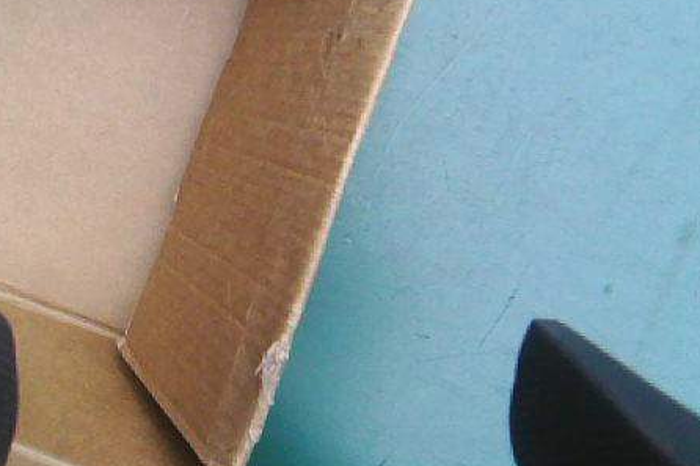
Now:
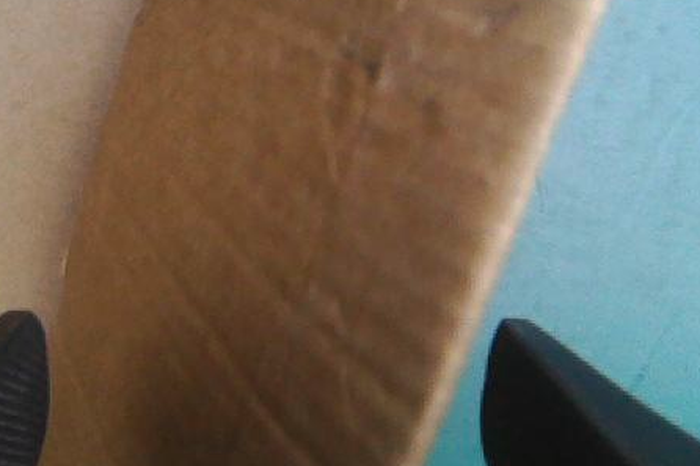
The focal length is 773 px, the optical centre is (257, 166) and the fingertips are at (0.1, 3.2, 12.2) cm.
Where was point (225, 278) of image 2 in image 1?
[275, 137]
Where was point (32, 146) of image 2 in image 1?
[157, 141]
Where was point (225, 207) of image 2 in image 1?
[277, 112]
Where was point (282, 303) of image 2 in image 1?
[301, 130]
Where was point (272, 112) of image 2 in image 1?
[298, 66]
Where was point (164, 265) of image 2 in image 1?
[242, 153]
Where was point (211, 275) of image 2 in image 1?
[267, 141]
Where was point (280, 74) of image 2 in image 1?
[303, 51]
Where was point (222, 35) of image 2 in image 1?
[276, 48]
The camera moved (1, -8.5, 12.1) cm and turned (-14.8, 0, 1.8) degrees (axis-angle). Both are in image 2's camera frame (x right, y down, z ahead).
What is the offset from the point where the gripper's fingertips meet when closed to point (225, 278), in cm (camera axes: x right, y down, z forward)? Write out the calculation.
Same point in image 1: (275, 137)
Lens distortion: small
With the camera's turn undone = (275, 137) rotated by (14.8, 0, -1.8) degrees = (272, -70)
Shift in y = -70 - 278 = -348 px
Pixels from centre = -70 - 166 = -236 px
Depth = (focal length * move down - pixels from centre * move ahead) / shift = (773 * (-8.5) - (-236) * 12.1) / (-348) = (-6570.5 - (-2855.6)) / (-348) = -3714.9 / (-348) = 10.7 cm
Right of the camera = (x - centre x) * depth / focal length = (225 - 257) * 10.7 / 773 = -0.4 cm
Down from the camera = (y - centre y) * depth / focal length = (278 - 166) * 10.7 / 773 = 1.6 cm
From the fingertips = (right, down, depth) - fingertips = (-0.4, 1.6, 10.7) - (0.1, 3.2, 12.2) = (-0.5, -1.6, -1.5) cm
Between the fingers? no
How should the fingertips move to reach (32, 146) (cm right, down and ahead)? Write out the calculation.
Same point in image 1: (157, 141)
Lens distortion: small
With the camera's turn undone = (157, 141) rotated by (14.8, 0, -1.8) degrees = (149, -62)
Shift in y = -62 - 146 = -208 px
Pixels from centre = -62 - 166 = -228 px
Depth = (focal length * move down - pixels from centre * move ahead) / shift = (773 * (-8.5) - (-228) * 12.1) / (-208) = (-6570.5 - (-2758.8)) / (-208) = -3811.7 / (-208) = 18.3 cm
Right of the camera = (x - centre x) * depth / focal length = (32 - 257) * 18.3 / 773 = -5.3 cm
Down from the camera = (y - centre y) * depth / focal length = (146 - 166) * 18.3 / 773 = -0.5 cm
From the fingertips = (right, down, depth) - fingertips = (-5.3, -0.5, 18.3) - (0.1, 3.2, 12.2) = (-5.4, -3.7, 6.1) cm
Between the fingers? no
